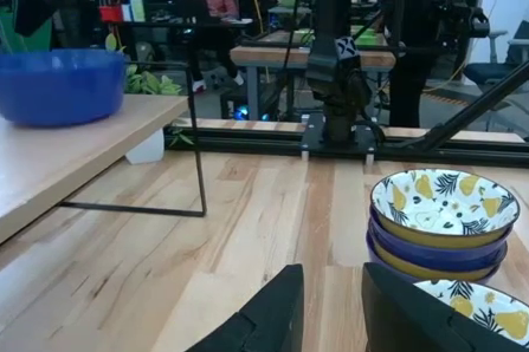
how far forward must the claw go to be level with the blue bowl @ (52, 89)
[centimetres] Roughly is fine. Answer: Around 21 cm to go.
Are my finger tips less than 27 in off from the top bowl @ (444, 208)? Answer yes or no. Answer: Yes.
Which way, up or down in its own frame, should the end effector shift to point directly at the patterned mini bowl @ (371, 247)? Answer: In the gripper's frame, pointing straight at the patterned mini bowl @ (371, 247) requires the gripper to move down.
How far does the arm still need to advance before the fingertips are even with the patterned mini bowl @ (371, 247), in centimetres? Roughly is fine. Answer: About 22 cm.
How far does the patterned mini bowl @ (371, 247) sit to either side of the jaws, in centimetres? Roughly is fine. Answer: Roughly 5 cm right for the patterned mini bowl @ (371, 247).
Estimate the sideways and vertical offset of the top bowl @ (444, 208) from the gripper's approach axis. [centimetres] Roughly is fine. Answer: The alignment correction needed for the top bowl @ (444, 208) in gripper coordinates is 13 cm right and 7 cm down.
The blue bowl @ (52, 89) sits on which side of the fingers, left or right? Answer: Left, that's it.
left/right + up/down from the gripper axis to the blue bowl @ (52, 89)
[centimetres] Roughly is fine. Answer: The alignment correction needed for the blue bowl @ (52, 89) in the tool frame is 20 cm left and 5 cm up.
